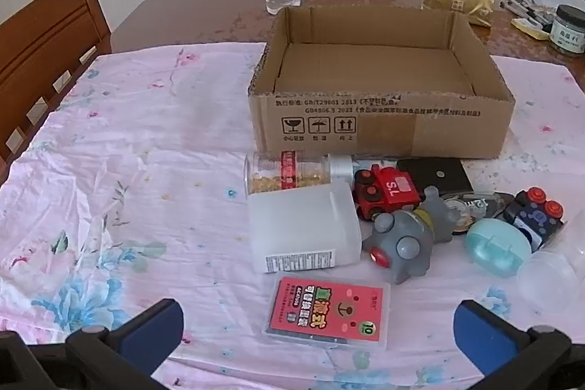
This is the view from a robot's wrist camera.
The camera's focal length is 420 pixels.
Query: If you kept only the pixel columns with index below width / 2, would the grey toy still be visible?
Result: no
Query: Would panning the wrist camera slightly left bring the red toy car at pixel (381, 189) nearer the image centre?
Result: no
